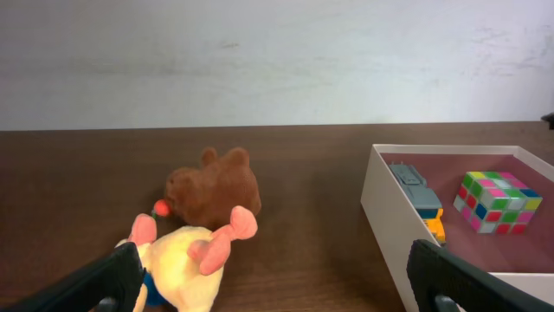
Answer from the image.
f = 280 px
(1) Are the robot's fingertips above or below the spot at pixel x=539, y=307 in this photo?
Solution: above
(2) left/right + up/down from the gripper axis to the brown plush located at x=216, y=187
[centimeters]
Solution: left 7.0, then down 10.2
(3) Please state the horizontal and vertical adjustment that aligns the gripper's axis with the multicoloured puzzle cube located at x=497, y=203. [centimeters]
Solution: right 25.4, then down 11.8
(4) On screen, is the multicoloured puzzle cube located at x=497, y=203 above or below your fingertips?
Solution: above
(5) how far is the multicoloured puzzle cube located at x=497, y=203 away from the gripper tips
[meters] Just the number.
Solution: 0.342
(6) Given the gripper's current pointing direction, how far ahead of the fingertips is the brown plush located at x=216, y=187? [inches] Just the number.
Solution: 8.0
